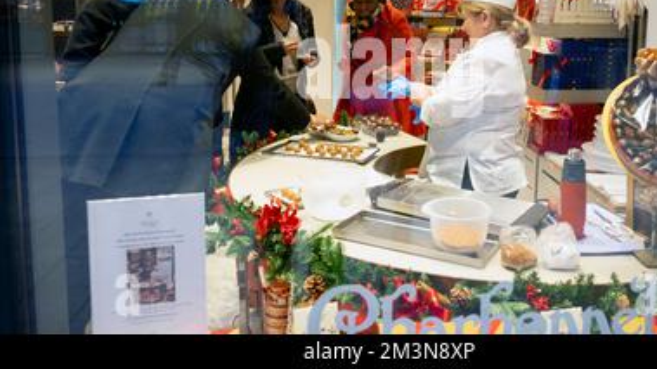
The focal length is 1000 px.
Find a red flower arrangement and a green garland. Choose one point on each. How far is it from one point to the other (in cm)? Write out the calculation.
Red flower arrangement: pixel (276, 238), depth ≈ 284.7 cm
Green garland: pixel (451, 290), depth ≈ 294.9 cm
Gap across the image ≈ 53.3 cm
Depth gap = 294.9 - 284.7 = 10.2 cm
Straight-line distance = √(gap across the image² + depth gap²) = √(53.3² + 10.2²) = 54.3 cm
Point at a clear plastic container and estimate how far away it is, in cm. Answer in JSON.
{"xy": [458, 222], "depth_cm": 307.9}
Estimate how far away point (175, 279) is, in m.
2.571
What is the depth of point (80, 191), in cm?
288.8
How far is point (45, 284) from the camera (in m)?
2.764
